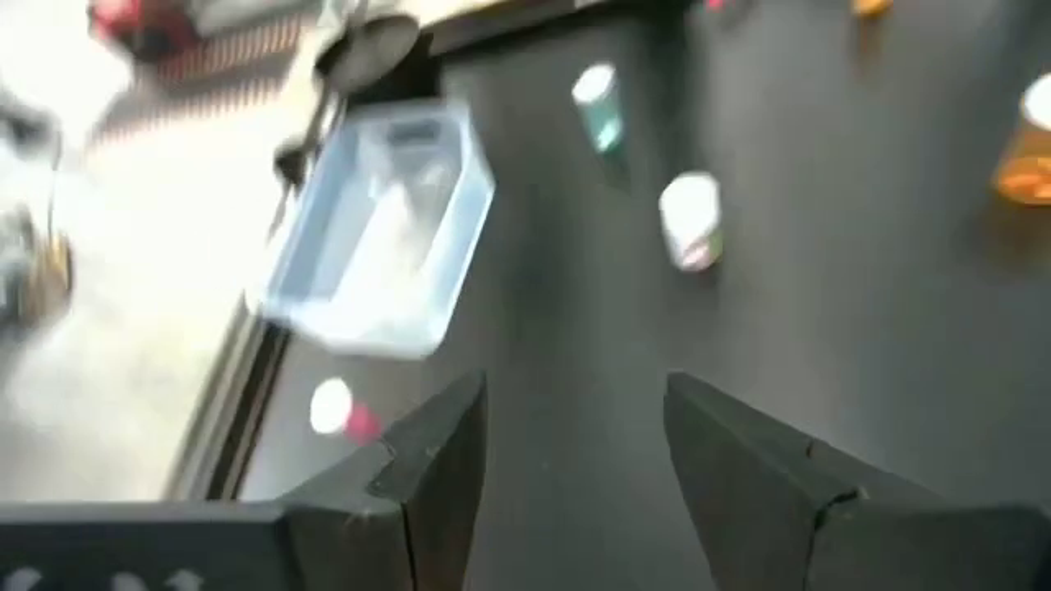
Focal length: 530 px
The longest visible dimension of the small bottle near (692, 215) is 6.7 cm.
The small bottle near (692, 215) is roughly 3.6 cm across.
